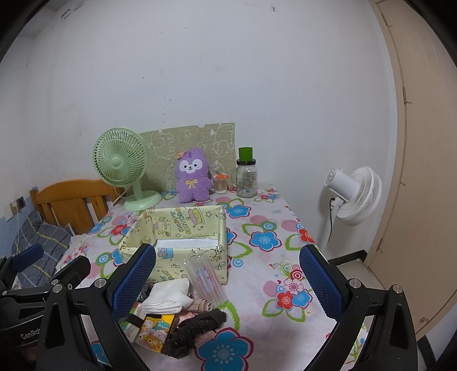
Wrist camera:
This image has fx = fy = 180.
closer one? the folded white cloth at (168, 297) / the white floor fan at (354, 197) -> The folded white cloth
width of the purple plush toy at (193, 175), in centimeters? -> 13.0 centimeters
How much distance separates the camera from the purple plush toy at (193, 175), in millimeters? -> 651 millimeters
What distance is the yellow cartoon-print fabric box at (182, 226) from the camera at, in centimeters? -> 41.5 centimeters
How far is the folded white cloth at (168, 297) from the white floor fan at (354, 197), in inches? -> 30.5 inches
